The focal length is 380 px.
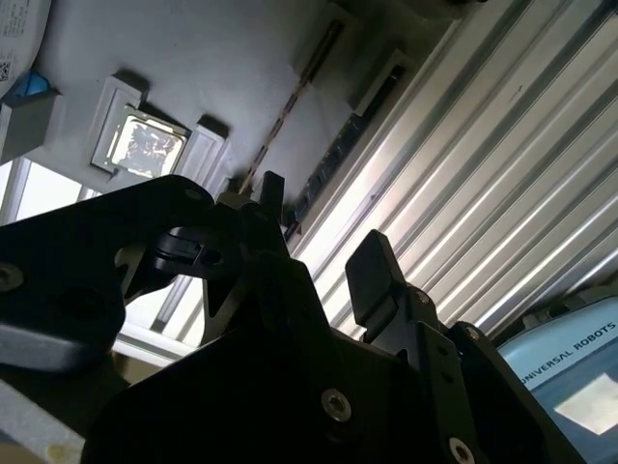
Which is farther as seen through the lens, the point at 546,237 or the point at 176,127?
the point at 546,237

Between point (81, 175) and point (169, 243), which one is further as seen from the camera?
point (81, 175)

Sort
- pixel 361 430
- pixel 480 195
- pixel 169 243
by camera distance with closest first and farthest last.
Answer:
1. pixel 361 430
2. pixel 169 243
3. pixel 480 195

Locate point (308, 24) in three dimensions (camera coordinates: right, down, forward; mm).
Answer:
(0, -103, 189)

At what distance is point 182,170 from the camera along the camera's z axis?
0.716 feet

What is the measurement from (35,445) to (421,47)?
0.215 m

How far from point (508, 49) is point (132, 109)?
0.203m

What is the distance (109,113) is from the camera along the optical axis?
20.0 centimetres

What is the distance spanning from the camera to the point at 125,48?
0.630 feet

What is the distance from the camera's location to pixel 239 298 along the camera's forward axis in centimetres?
9.2

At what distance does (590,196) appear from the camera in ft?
0.820

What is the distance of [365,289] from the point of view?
0.132m

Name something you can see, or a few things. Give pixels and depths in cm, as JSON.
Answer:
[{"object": "ram", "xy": [294, 97], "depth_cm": 20.6}]

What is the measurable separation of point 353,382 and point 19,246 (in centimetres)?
6.5

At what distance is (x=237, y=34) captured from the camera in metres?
0.191

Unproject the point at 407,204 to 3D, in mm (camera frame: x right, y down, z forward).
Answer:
(65, -17, 250)

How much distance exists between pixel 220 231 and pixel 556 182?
235mm

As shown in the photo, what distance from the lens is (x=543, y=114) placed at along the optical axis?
22.1 centimetres
